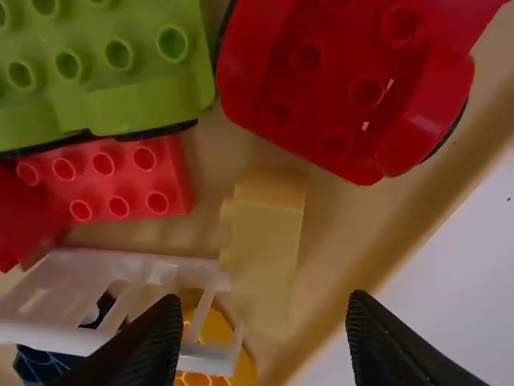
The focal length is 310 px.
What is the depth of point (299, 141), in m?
0.086
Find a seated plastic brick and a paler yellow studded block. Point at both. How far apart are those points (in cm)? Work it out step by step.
Seated plastic brick: at (357, 86), depth ~ 7.6 cm
Paler yellow studded block: at (263, 212), depth ~ 9.0 cm
Offset in the image plane ~ 3.9 cm
Depth offset = 9.0 - 7.6 = 1.4 cm
Total distance = sqrt(offset in the image plane**2 + depth offset**2) = sqrt(3.9**2 + 1.4**2) = 4.1 cm
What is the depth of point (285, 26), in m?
0.073
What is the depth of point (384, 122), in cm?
7.6
